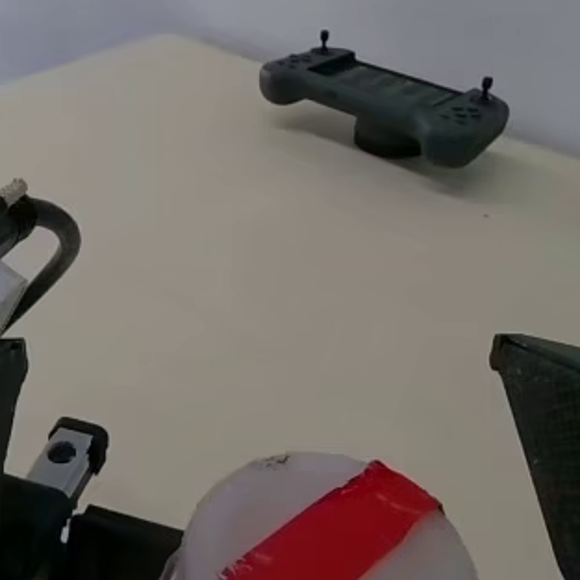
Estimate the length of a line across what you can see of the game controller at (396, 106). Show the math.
Physical size ≈ 21.3 cm
Opposite edges: (262, 68), (497, 135)
Apparent size = √((497 − 262)² + (135 − 68)²) = 244 px
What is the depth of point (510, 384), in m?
0.100
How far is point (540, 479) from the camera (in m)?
0.092
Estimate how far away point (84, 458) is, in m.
0.174
